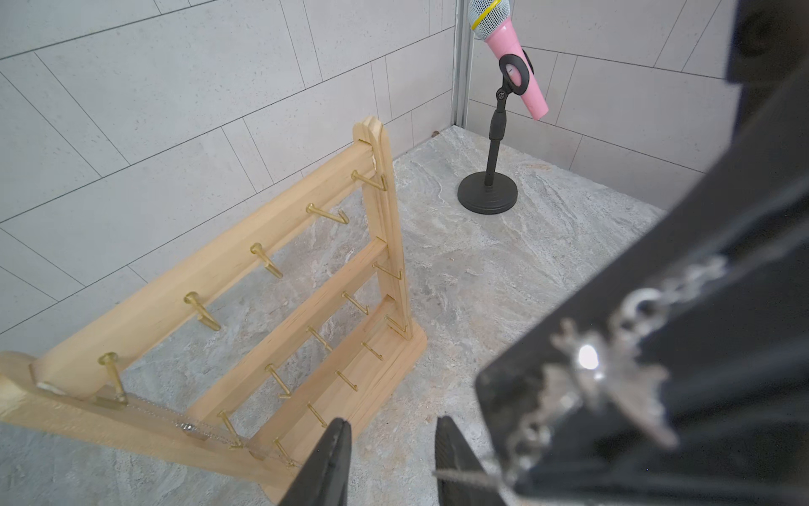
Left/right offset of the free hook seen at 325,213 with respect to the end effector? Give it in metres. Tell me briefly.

Best guess: 0.044 m left.

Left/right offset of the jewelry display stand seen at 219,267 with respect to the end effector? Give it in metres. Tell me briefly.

Best guess: 0.094 m left.

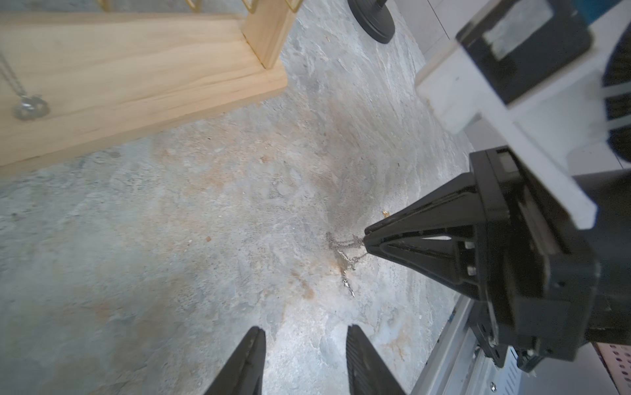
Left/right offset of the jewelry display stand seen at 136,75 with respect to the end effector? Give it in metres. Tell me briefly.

Best guess: 0.123 m left.

